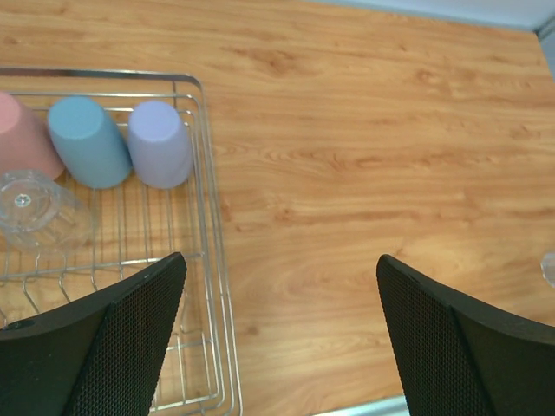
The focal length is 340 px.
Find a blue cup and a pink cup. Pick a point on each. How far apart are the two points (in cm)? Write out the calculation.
Blue cup: pixel (88, 139), depth: about 34.2 cm
Pink cup: pixel (26, 143), depth: about 34.3 cm
Difference across the image: about 6.5 cm
Depth difference = 34.3 - 34.2 = 0.1 cm
Straight-line distance = sqrt(difference across the image^2 + depth difference^2) = sqrt(6.5^2 + 0.1^2) = 6.5 cm
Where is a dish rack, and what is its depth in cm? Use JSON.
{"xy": [143, 223], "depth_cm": 45.7}
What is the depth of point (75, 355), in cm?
6.9
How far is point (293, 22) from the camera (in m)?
0.626
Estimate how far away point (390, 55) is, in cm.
66.6
